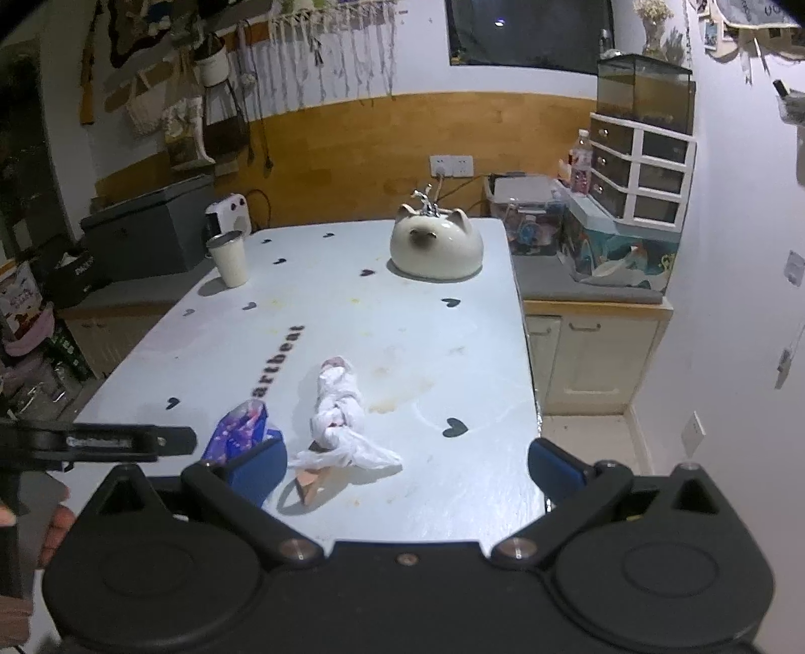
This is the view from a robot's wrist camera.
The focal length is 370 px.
What's nearer the camera in this picture, the wrapper at (240, 433) or the cat-shaped white pot at (436, 247)? Reply in plain English. Between the wrapper at (240, 433) and the cat-shaped white pot at (436, 247), the one more in the foreground is the wrapper.
Could you estimate how far the bag at (340, 413) is from the camera? Reply in plain English. The camera sees the bag at (340, 413) at a depth of 36.3 centimeters.
For a 40 centimeters opening, is the cat-shaped white pot at (436, 247) narrow enough? Yes or no? Yes.
distance camera the metal cup at (230, 260)
Reply in plain English. The picture puts the metal cup at (230, 260) at a depth of 69.1 centimeters.
